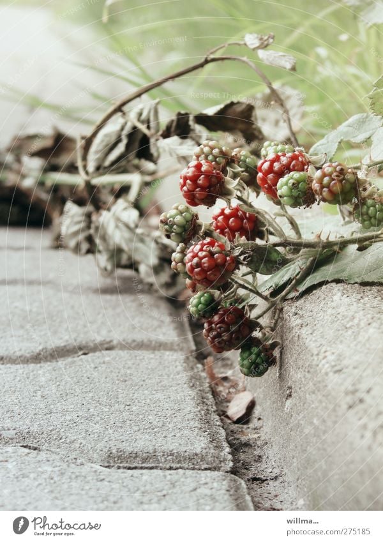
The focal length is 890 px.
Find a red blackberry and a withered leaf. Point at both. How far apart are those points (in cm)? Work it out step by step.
Red blackberry: at (209, 263), depth ≈ 27.0 cm
Withered leaf: at (232, 120), depth ≈ 37.3 cm
Offset across the image ≈ 6.2 cm
Depth offset = 37.3 - 27.0 = 10.3 cm
Straight-line distance = √(offset across the image² + depth offset²) = √(6.2² + 10.3²) = 12.0 cm
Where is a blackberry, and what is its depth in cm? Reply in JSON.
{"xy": [279, 170], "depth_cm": 28.2}
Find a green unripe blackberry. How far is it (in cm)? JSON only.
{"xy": [336, 184], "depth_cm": 26.7}
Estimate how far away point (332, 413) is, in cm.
24.8
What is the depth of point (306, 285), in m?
0.299
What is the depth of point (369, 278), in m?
0.290
